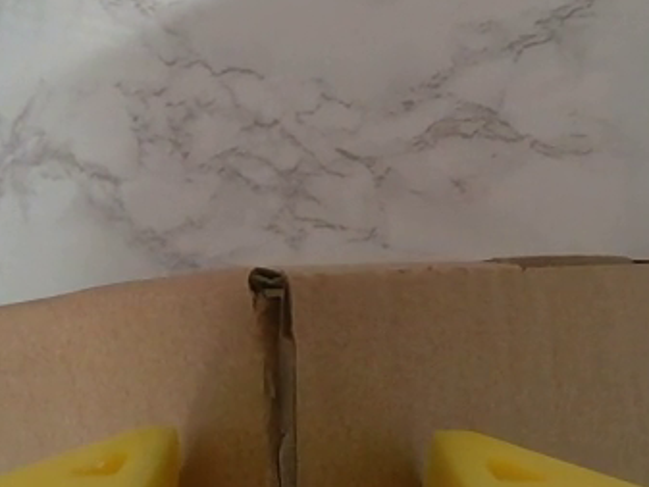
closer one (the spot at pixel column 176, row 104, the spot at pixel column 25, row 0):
spot at pixel column 176, row 104
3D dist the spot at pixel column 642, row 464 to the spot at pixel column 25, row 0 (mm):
480
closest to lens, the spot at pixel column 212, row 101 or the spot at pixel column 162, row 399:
spot at pixel column 162, row 399
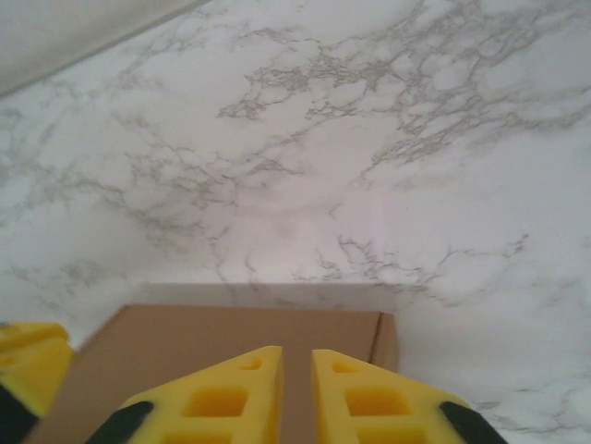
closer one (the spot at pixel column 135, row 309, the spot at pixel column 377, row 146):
spot at pixel column 377, row 146
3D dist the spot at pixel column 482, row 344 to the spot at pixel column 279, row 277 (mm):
180
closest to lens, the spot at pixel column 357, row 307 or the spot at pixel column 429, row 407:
spot at pixel column 429, row 407
